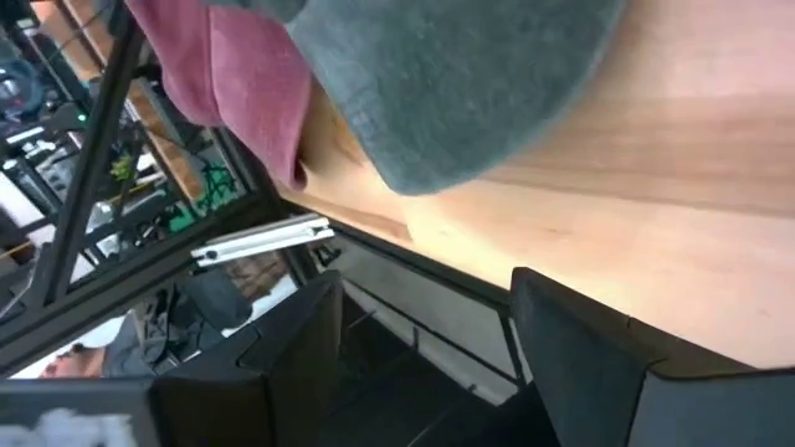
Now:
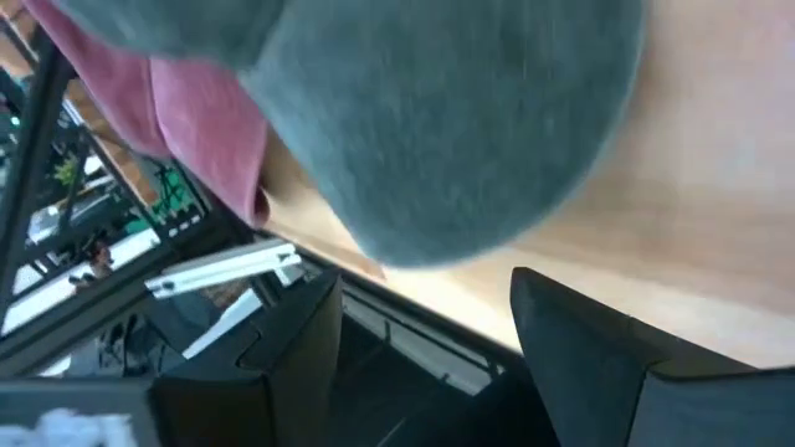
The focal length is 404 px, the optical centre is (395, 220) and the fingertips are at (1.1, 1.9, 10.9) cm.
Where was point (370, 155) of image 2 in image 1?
[398, 76]
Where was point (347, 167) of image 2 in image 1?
[378, 91]
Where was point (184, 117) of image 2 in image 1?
[236, 82]
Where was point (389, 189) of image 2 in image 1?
[413, 109]
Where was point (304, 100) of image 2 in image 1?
[345, 33]
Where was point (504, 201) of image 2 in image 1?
[511, 110]
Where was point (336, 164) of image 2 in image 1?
[369, 91]
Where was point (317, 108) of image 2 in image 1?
[355, 39]
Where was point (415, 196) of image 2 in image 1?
[435, 114]
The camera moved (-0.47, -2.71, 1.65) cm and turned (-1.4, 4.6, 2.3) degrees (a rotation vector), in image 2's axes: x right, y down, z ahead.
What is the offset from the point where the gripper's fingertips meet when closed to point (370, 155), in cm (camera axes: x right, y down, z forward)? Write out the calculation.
In image 1: (398, 76)
Lens distortion: small
With the camera's turn undone = (398, 76) rotated by (1.4, -4.6, -2.3) degrees = (359, 65)
Shift in y = 65 - 155 = -90 px
Pixels from centre = 65 - 220 = -155 px
Depth = (focal length * move down - pixels from centre * move ahead) / shift = (404 * (-2.71) - (-155) * 1.65) / (-90) = (-1094.84 - (-255.75)) / (-90) = -839.09 / (-90) = 9.3 cm
Right of the camera = (x - centre x) * depth / focal length = (370 - 395) * 9.3 / 404 = -0.6 cm
Down from the camera = (y - centre y) * depth / focal length = (155 - 220) * 9.3 / 404 = -1.5 cm
From the fingertips = (right, down, depth) - fingertips = (-0.6, -1.5, 9.3) - (1.1, 1.9, 10.9) = (-1.7, -3.4, -1.6) cm
If I closed now, would that point be between the fingertips? no
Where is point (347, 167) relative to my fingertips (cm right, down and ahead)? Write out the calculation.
In image 1: (378, 91)
Lens distortion: small
With the camera's turn undone = (378, 91) rotated by (1.4, -4.6, -2.3) degrees = (340, 81)
Shift in y = 81 - 167 = -86 px
Pixels from centre = 81 - 220 = -139 px
Depth = (focal length * move down - pixels from centre * move ahead) / shift = (404 * (-2.71) - (-139) * 1.65) / (-86) = (-1094.84 - (-229.35)) / (-86) = -865.49 / (-86) = 10.1 cm
Right of the camera = (x - centre x) * depth / focal length = (347 - 395) * 10.1 / 404 = -1.2 cm
Down from the camera = (y - centre y) * depth / focal length = (167 - 220) * 10.1 / 404 = -1.3 cm
From the fingertips = (right, down, depth) - fingertips = (-1.2, -1.3, 10.1) - (1.1, 1.9, 10.9) = (-2.3, -3.2, -0.8) cm
If I closed now, would that point be between the fingertips? no
